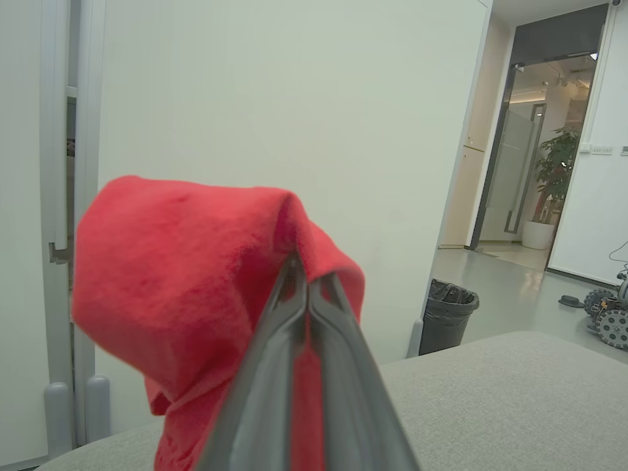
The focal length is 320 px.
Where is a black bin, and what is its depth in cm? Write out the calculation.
Pixel: (447, 314)
Edge pixels: (423, 316), (466, 326)
Size in pixels = √((466 − 423)² + (326 − 316)²) = 44 px
Physical size ≈ 16.1 cm
Distance from the camera = focal length × physical size ÷ size in pixels = 320 × 16.1 ÷ 44 = 117.1 cm
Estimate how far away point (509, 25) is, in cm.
370.7
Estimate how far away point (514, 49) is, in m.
3.848
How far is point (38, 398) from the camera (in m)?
0.583
